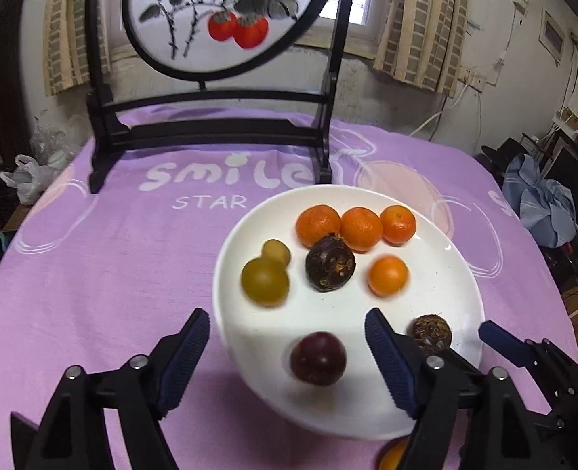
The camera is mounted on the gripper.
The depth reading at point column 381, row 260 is 8.1 inches.
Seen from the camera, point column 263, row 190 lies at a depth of 11.7 inches.
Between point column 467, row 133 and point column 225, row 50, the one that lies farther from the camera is point column 467, row 133.
